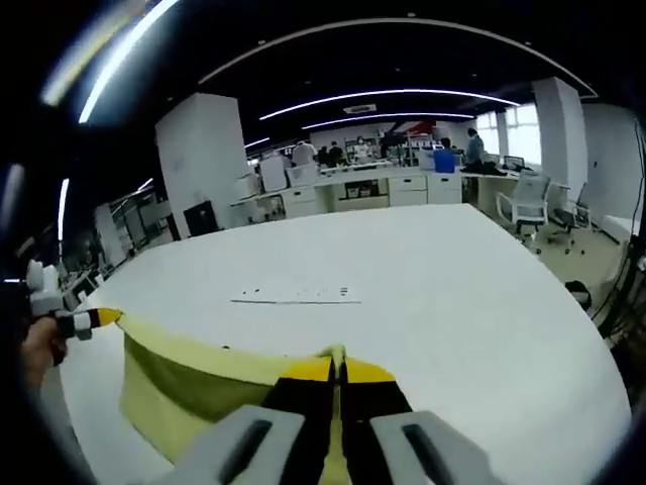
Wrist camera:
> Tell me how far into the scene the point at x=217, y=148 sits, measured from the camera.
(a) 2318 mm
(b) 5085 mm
a
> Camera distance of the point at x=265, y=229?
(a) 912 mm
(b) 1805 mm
a
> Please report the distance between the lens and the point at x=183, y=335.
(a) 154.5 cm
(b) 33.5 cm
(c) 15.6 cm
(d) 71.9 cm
b
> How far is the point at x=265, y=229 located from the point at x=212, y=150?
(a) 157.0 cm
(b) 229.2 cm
b
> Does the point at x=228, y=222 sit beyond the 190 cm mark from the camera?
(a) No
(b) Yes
b
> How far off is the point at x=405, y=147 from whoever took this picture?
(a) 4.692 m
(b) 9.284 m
a
